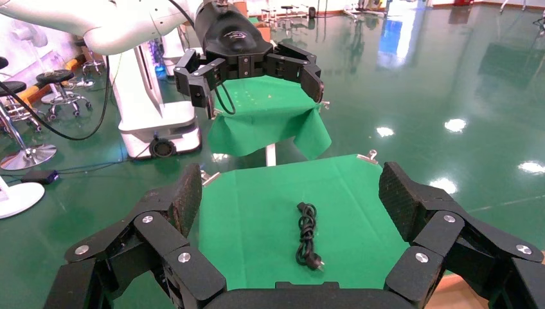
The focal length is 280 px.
[request] From the camera, how far is the spot at pixel <14, 113>?
[reply] approx. 8.1 ft
[request] Tell me how far into the scene the spot at pixel <304, 123> sits, measured from the camera.
[reply] approx. 4.6 ft
[request] how far behind the spot at pixel <372, 96>, depth-wise, is the spot at pixel <340, 26>?
[reply] approx. 6.6 ft
